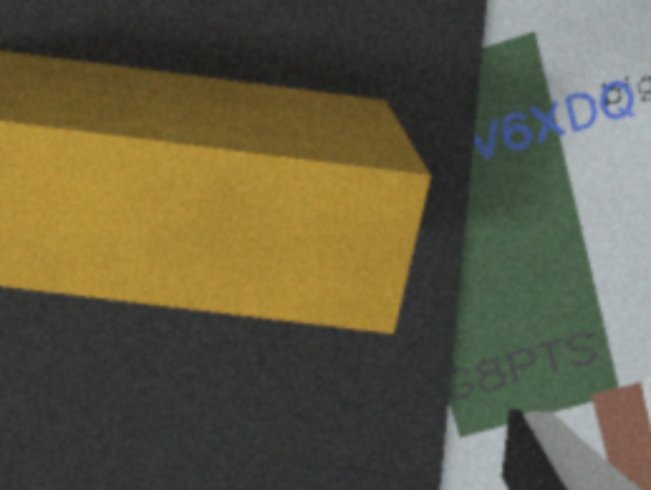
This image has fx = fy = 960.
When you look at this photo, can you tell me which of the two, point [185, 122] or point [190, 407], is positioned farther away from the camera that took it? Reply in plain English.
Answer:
Point [190, 407] is farther.
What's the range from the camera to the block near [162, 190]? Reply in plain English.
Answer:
Roughly 21.4 cm.
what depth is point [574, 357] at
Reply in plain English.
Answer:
Approximately 31.6 cm.
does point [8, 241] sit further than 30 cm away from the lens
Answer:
No.
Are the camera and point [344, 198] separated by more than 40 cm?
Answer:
No.
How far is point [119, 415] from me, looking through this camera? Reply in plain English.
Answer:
It's 30.3 cm away.
